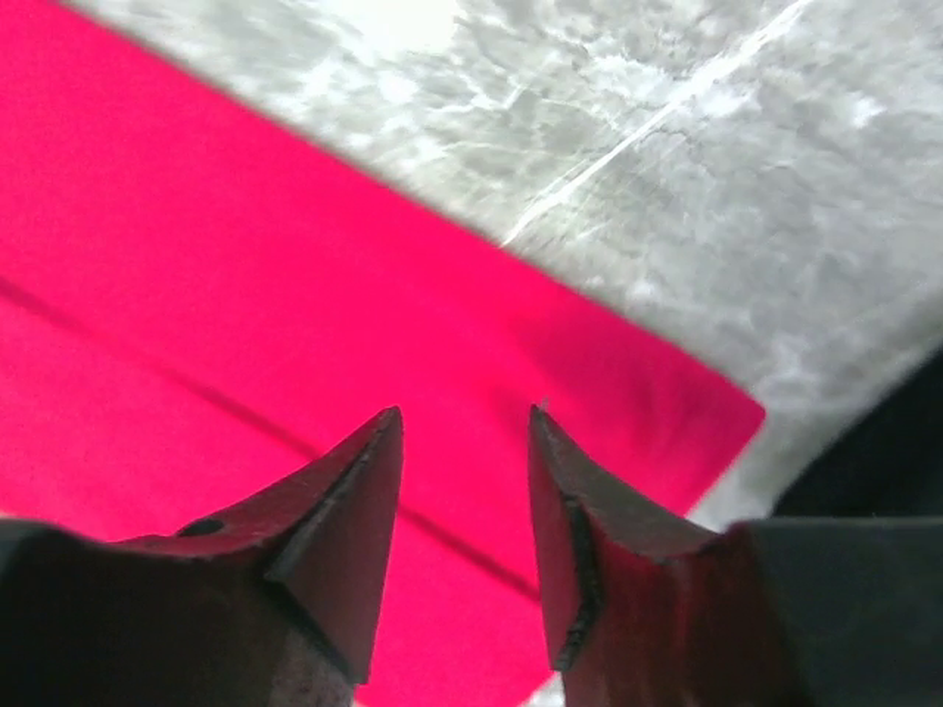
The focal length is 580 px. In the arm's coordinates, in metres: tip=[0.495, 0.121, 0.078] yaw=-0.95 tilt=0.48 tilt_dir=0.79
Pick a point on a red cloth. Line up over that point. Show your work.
Red cloth: at (221, 298)
Going straight down, the gripper lands at: (484, 339)
Error right in the image ~ -0.093 m
Error up in the image ~ 0.012 m
Image right, in the arm's axes = (cos(yaw), sin(yaw)) = (cos(-0.95), sin(-0.95)) = (0.582, -0.813)
Image up, in the arm's axes = (-sin(yaw), cos(yaw)) = (0.813, 0.582)
Move = error right * image right + error up * image up = -0.093 * (0.582, -0.813) + 0.012 * (0.813, 0.582) = (-0.044, 0.083) m
New position = tip + move = (0.495, 0.121) + (-0.044, 0.083) = (0.451, 0.204) m
Length of the move = sqrt((-0.044)**2 + 0.083**2) = 0.094 m
Lined up already (within 0.02 m)? 0.094 >= 0.02, so no
